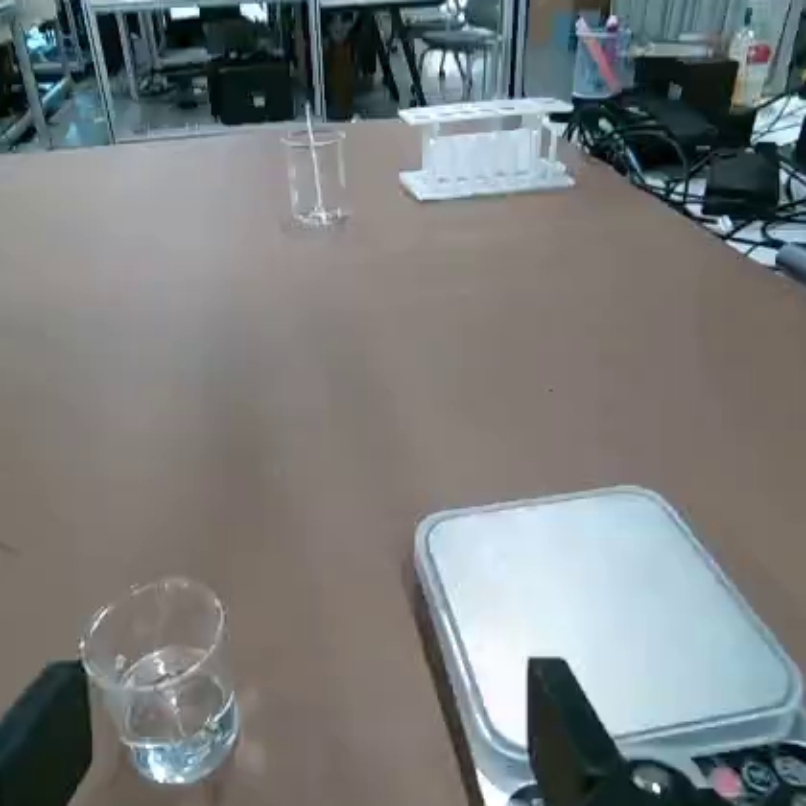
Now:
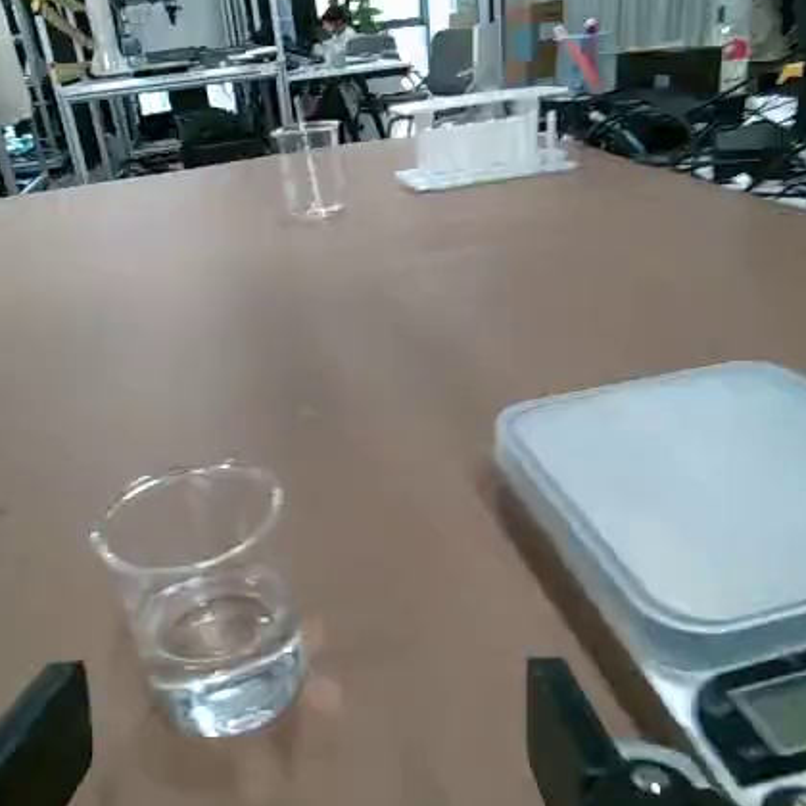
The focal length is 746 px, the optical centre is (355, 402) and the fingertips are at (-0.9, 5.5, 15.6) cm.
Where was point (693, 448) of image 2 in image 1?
[565, 580]
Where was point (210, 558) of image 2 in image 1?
[170, 645]
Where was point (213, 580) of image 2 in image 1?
[173, 661]
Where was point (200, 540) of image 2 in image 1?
[165, 635]
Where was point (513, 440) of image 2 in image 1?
[426, 551]
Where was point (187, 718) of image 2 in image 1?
[144, 768]
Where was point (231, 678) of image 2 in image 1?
[178, 745]
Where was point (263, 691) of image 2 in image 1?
[203, 753]
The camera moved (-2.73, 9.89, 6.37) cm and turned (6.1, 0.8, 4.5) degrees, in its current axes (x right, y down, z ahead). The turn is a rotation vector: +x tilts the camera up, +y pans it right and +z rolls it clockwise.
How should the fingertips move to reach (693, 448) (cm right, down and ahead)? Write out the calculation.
In image 1: (565, 580)
Lens distortion: small
Corrected for the turn = (565, 580) rotated by (-6.1, -0.8, -4.5) degrees = (577, 648)
Shift in y = 648 - 448 = 200 px
Pixels from centre = 648 - 402 = 246 px
Depth = (focal length * move down - pixels from centre * move ahead) / shift = (746 * 9.89 - 246 * 6.37) / 200 = (7377.94 - 1567.02) / 200 = 5810.92 / 200 = 29.1 cm
Right of the camera = (x - centre x) * depth / focal length = (693 - 355) * 29.1 / 746 = 13.2 cm
Down from the camera = (y - centre y) * depth / focal length = (448 - 402) * 29.1 / 746 = 1.8 cm
Offset = (right, down, depth) - fingertips = (13.2, 1.8, 29.1) - (-0.9, 5.5, 15.6) = (14.1, -3.7, 13.5) cm
Would the fingertips close on that exact spot? no
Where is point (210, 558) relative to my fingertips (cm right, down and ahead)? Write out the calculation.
In image 1: (170, 645)
Lens distortion: small
Corrected for the turn = (170, 645) rotated by (-6.1, -0.8, -4.5) degrees = (174, 752)
Shift in y = 752 - 558 = 194 px
Pixels from centre = 752 - 402 = 350 px
Depth = (focal length * move down - pixels from centre * move ahead) / shift = (746 * 9.89 - 350 * 6.37) / 194 = (7377.94 - 2229.5) / 194 = 5148.44 / 194 = 26.5 cm
Right of the camera = (x - centre x) * depth / focal length = (210 - 355) * 26.5 / 746 = -5.2 cm
Down from the camera = (y - centre y) * depth / focal length = (558 - 402) * 26.5 / 746 = 5.5 cm
Offset = (right, down, depth) - fingertips = (-5.2, 5.5, 26.5) - (-0.9, 5.5, 15.6) = (-4.3, 0.0, 10.9) cm
Would the fingertips close on that exact spot? no
